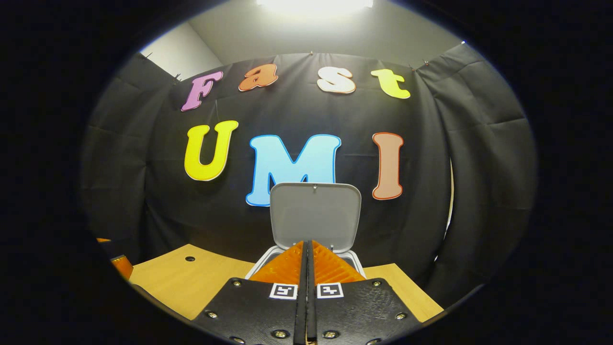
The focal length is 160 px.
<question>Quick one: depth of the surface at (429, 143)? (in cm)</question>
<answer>52 cm</answer>
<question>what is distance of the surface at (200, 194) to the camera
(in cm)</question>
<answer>56 cm</answer>
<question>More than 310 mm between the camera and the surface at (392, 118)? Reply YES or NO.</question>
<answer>YES</answer>
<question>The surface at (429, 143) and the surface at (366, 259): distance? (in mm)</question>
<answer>665 mm</answer>
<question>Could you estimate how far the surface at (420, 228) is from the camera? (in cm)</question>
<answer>52 cm</answer>
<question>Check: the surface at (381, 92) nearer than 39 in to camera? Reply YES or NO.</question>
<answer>YES</answer>
